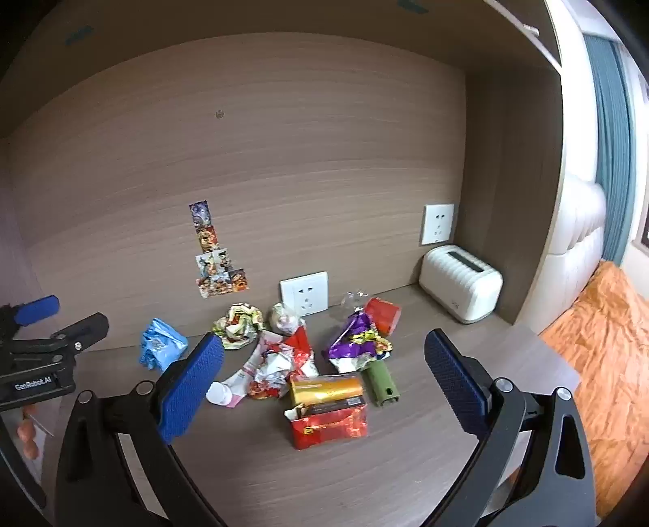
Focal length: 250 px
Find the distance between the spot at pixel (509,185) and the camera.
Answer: 14.0 in
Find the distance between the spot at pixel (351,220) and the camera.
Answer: 16.6 in
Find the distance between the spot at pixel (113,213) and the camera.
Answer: 10.8 in
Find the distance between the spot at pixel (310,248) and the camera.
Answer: 16.6 in
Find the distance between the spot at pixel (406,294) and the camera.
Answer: 20.5 in
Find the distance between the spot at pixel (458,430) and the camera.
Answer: 9.6 in
